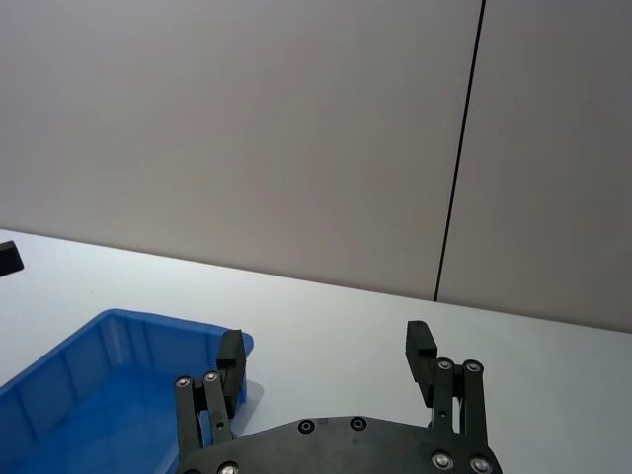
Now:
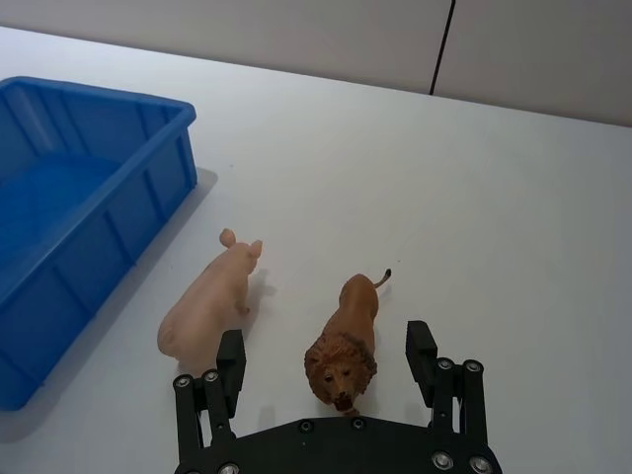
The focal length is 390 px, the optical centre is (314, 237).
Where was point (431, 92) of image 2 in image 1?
[435, 298]
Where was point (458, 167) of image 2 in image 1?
hidden
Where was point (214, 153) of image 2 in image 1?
[260, 365]
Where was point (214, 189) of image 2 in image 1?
[262, 401]
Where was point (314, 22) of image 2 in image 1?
[337, 246]
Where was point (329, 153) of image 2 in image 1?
[357, 363]
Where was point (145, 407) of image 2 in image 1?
out of view
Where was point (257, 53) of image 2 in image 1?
[288, 266]
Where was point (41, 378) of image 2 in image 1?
out of view
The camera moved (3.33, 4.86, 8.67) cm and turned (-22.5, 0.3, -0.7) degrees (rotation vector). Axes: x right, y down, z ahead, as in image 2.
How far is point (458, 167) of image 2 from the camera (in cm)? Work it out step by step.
In image 1: hidden, so can't triangulate
Depth ≈ 38.2 cm
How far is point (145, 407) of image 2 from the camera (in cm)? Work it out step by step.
In image 1: out of view, so can't triangulate
Depth ≈ 21.7 cm
